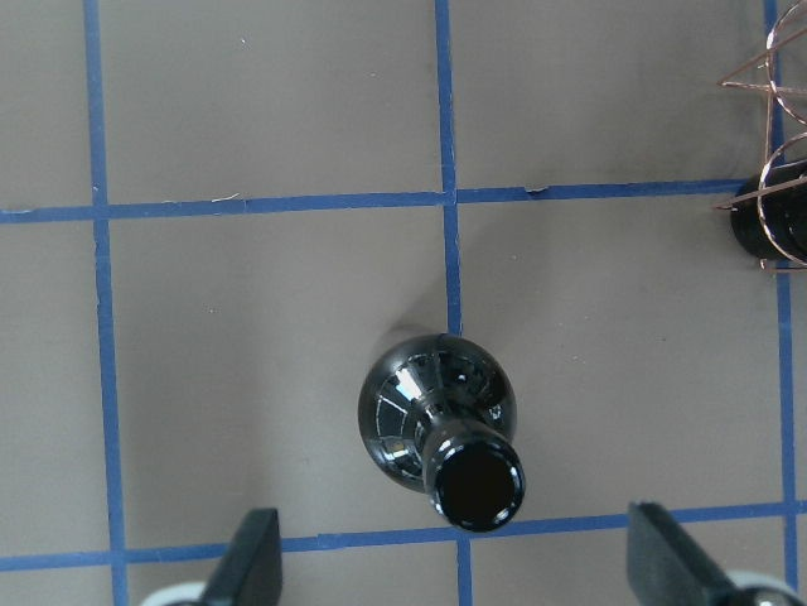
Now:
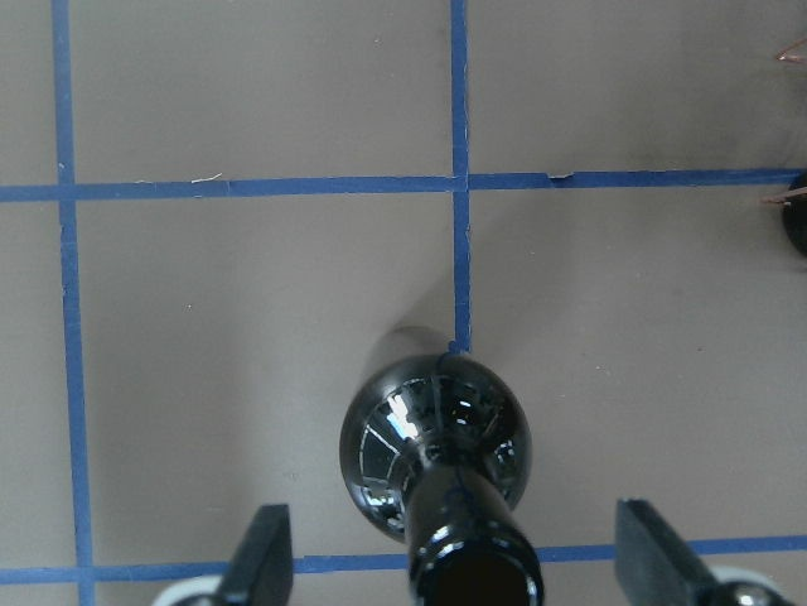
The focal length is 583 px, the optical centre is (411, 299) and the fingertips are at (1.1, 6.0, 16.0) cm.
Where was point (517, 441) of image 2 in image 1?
[505, 407]
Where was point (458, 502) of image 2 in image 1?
[457, 425]
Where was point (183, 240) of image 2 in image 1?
[205, 253]
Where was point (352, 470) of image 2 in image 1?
[371, 432]
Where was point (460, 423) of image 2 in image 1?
[458, 382]
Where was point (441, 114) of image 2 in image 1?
[431, 138]
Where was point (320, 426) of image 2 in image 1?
[331, 415]
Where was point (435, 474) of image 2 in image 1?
[442, 425]
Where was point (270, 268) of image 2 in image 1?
[283, 276]
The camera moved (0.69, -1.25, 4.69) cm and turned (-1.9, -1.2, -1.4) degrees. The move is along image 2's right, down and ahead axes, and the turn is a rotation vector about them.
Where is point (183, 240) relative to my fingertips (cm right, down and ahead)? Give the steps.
Match in image 1: (205, 253)
Lens distortion: small
With the camera's turn undone = (205, 253) rotated by (1.9, 1.2, 1.4) degrees = (219, 229)
Disparity in x = 219 - 183 = 36 px
Pixels from centre = 219 - 411 = -192 px
Depth = (focal length * move right - pixels from centre * move ahead) / disparity = (583 * 0.69 - (-192) * 4.69) / 36 = (402.27 - (-900.48)) / 36 = 1302.75 / 36 = 36.2 cm
Right of the camera = (x - centre x) * depth / focal length = (183 - 411) * 36.2 / 583 = -14.2 cm
Down from the camera = (y - centre y) * depth / focal length = (240 - 299) * 36.2 / 583 = -3.7 cm
From the fingertips = (right, down, depth) - fingertips = (-14.2, -3.7, 36.2) - (1.1, 6.0, 16.0) = (-15.3, -9.7, 20.2) cm
Is that point where the fingertips would close? no
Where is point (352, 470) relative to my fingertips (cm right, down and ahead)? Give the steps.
Match in image 1: (371, 432)
Lens distortion: small
With the camera's turn undone = (371, 432) rotated by (1.9, 1.2, 1.4) degrees = (381, 411)
Disparity in y = 411 - 470 = -59 px
Pixels from centre = 411 - 299 = 112 px
Depth = (focal length * move down - pixels from centre * move ahead) / disparity = (583 * (-1.25) - 112 * 4.69) / (-59) = (-728.75 - 525.28) / (-59) = -1254.03 / (-59) = 21.3 cm
Right of the camera = (x - centre x) * depth / focal length = (352 - 411) * 21.3 / 583 = -2.2 cm
Down from the camera = (y - centre y) * depth / focal length = (470 - 299) * 21.3 / 583 = 6.2 cm
From the fingertips = (right, down, depth) - fingertips = (-2.2, 6.2, 21.3) - (1.1, 6.0, 16.0) = (-3.3, 0.2, 5.3) cm
Is that point where the fingertips would close? no
